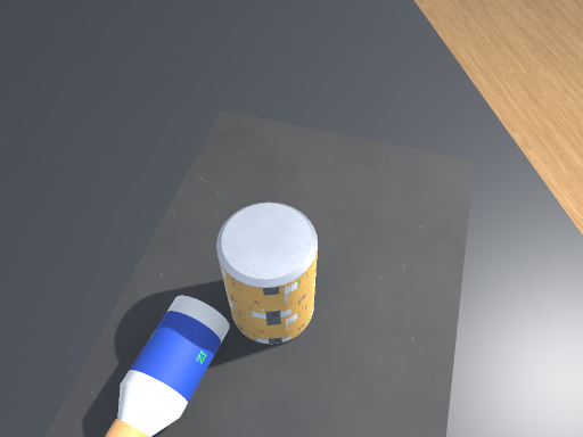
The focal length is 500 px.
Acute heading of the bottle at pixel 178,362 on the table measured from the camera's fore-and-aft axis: 25 deg
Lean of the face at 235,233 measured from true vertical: 90 deg
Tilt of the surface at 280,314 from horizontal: 90 deg
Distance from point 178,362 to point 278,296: 92 millimetres
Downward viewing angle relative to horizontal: 54 deg
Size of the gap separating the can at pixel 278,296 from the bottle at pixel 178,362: 8 millimetres
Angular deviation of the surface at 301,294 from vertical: 0 deg
